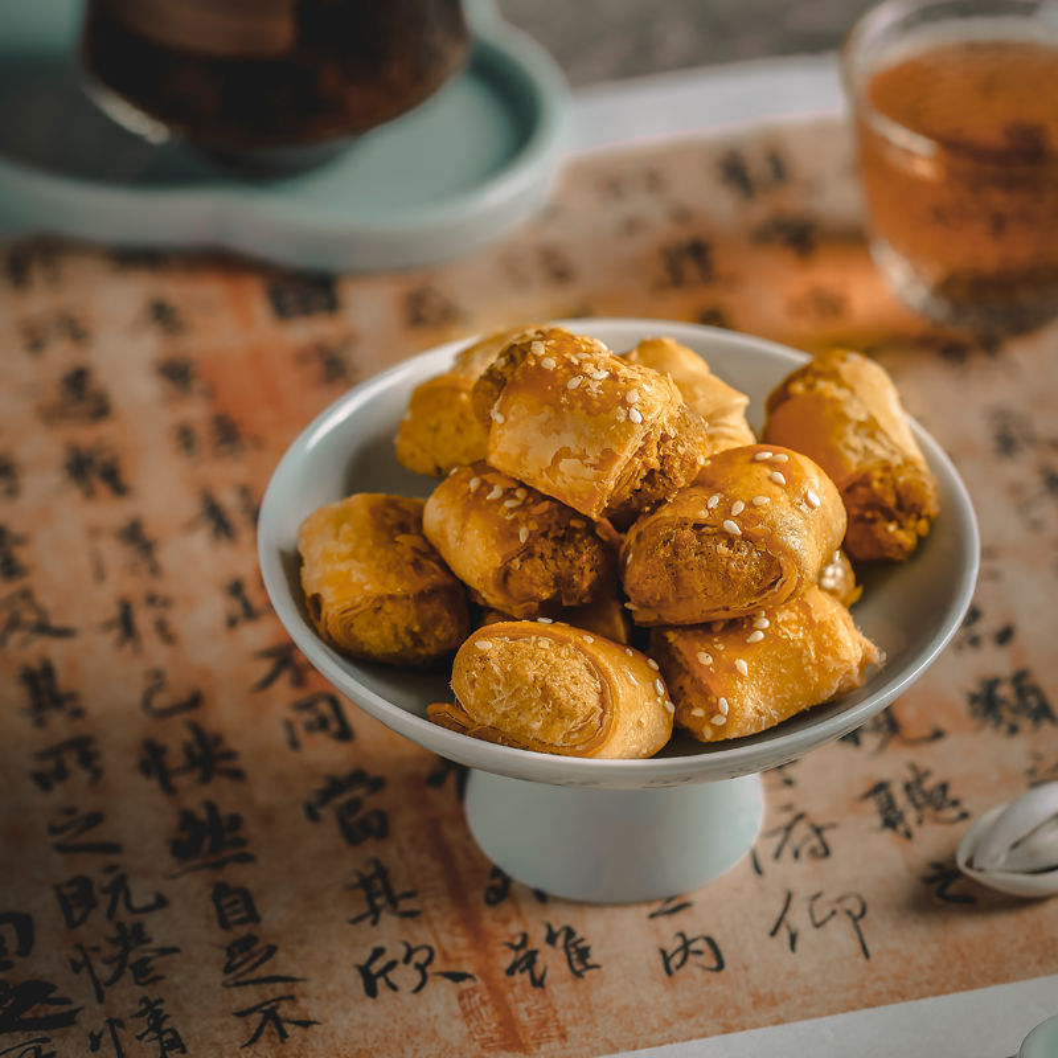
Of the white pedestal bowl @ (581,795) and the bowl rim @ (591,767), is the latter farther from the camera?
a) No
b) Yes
a) No
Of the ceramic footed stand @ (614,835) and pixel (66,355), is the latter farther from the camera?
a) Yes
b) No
a) Yes
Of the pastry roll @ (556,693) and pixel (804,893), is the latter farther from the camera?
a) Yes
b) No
a) Yes
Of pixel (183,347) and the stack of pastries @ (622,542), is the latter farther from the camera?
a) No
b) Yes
a) No
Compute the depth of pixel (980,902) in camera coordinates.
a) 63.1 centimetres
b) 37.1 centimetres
b) 37.1 centimetres
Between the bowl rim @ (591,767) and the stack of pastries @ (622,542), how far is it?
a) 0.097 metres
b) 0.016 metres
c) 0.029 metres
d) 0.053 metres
d) 0.053 metres
